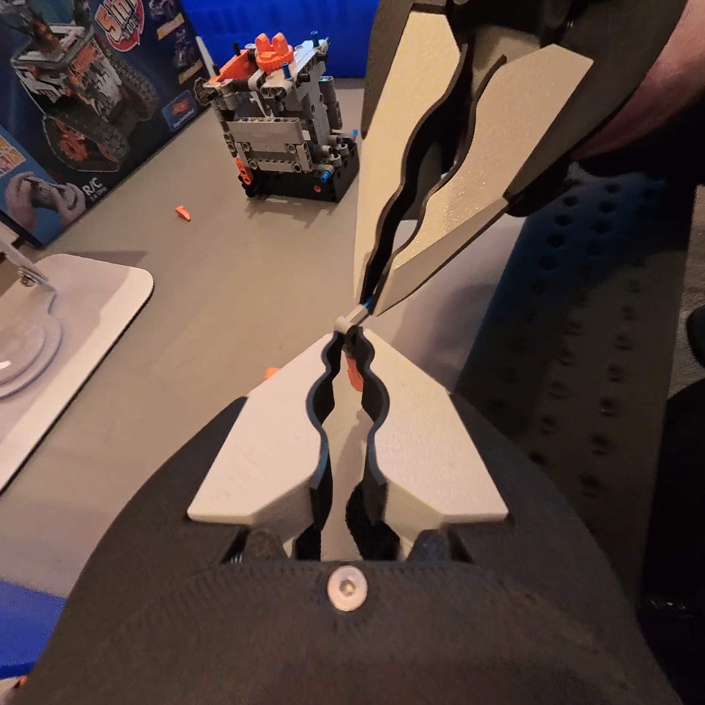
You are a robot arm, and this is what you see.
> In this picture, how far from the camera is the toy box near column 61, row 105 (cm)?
Roughly 33.4 cm from the viewpoint.
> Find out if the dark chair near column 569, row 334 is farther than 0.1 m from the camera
Yes
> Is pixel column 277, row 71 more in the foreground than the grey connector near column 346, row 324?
No
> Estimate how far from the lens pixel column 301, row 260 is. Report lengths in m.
Somewhere near 0.287 m.
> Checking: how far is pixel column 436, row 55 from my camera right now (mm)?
The depth is 115 mm.
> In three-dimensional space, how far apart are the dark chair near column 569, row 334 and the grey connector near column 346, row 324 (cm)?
roughly 13.9 cm
